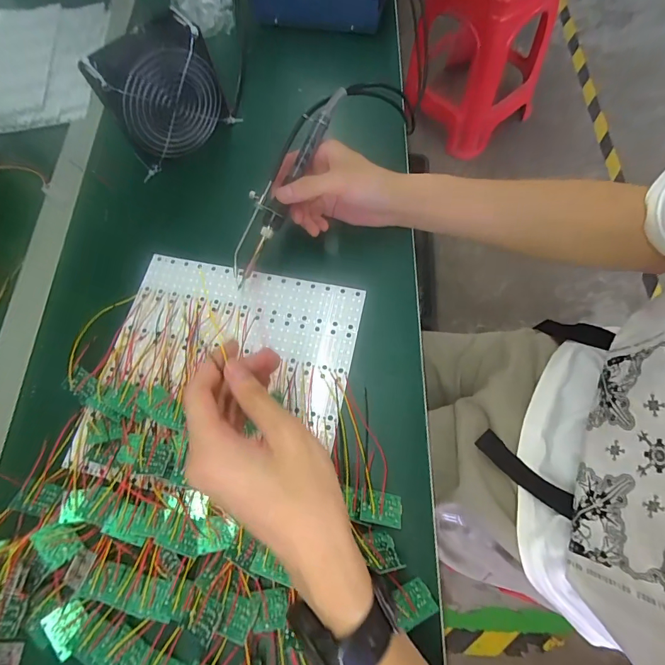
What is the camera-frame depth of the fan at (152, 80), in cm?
42.9
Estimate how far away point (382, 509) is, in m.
0.320
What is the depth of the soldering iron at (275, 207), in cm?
38.6
